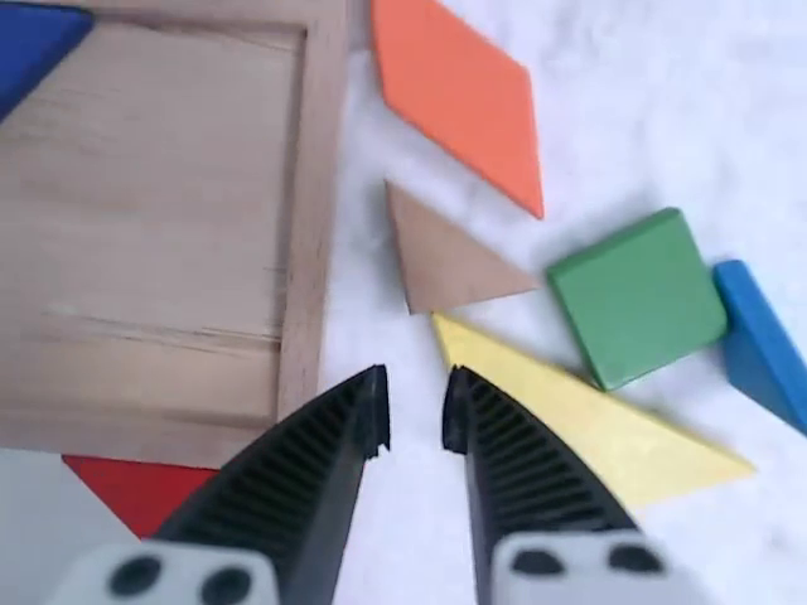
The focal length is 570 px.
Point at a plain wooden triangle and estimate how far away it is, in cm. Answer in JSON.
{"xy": [441, 259], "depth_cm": 14.3}
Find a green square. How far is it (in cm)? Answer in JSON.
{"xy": [637, 296], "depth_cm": 14.2}
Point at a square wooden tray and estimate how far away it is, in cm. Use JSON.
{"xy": [317, 189], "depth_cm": 14.7}
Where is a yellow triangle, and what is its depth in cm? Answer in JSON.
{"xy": [593, 409], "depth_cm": 15.1}
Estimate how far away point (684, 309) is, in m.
0.14
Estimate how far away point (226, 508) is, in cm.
8.6
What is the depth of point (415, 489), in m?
0.16
